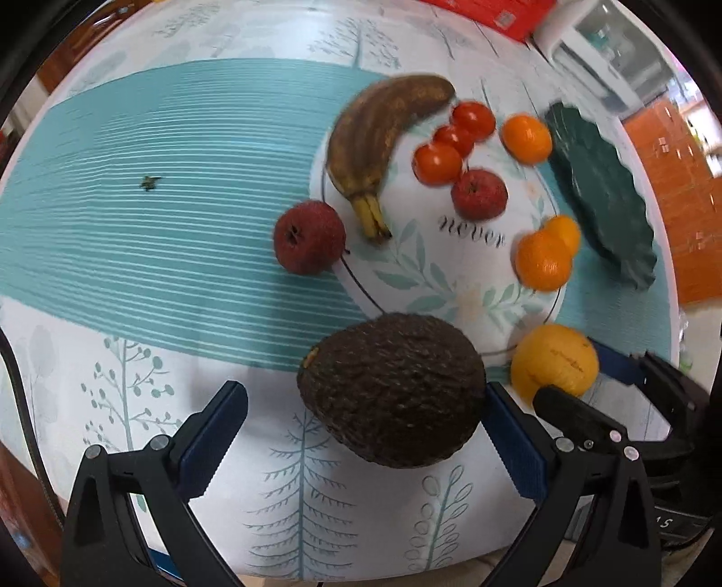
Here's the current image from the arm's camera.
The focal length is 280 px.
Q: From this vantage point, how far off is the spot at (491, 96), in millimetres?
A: 204
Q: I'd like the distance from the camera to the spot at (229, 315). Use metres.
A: 0.136
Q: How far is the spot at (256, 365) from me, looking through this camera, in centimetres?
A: 13.6
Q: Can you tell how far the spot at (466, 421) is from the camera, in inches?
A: 3.7
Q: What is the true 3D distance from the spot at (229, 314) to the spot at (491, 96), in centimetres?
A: 31.1
